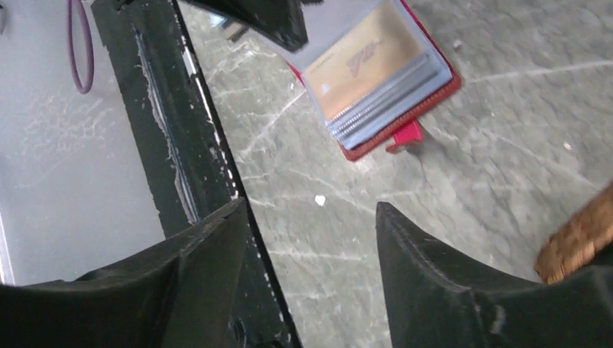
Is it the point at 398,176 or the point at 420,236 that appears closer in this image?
the point at 420,236

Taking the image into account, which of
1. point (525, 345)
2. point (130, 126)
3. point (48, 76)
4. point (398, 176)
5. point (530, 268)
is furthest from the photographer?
point (48, 76)

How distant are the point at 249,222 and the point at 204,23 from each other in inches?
8.31

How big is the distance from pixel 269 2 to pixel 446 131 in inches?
6.00

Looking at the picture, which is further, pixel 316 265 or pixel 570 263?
pixel 316 265

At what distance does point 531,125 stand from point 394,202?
108mm

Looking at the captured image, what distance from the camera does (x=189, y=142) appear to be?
39.4cm

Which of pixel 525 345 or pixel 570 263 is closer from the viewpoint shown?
pixel 525 345

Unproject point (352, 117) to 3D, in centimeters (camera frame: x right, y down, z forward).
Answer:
(3.5, -4.3, 27.4)

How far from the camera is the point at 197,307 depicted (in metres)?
0.088

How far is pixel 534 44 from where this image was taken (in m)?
0.226

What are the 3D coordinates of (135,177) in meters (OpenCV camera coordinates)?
(-0.201, 0.004, 0.438)

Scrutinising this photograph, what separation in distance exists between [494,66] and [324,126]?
136 millimetres

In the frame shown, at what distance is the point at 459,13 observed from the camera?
9.84 inches

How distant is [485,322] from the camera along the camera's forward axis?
1.85 inches

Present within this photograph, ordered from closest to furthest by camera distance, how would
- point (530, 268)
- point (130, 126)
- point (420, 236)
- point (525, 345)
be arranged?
point (525, 345) < point (420, 236) < point (530, 268) < point (130, 126)

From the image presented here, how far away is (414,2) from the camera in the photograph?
267 millimetres

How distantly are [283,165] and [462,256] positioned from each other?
0.828ft

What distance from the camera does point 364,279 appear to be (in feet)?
0.963

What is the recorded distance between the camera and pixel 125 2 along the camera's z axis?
1.442 feet

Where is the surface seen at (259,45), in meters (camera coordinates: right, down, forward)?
(-0.044, -0.122, 0.344)

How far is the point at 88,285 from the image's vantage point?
65 mm

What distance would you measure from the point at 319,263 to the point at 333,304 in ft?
0.117
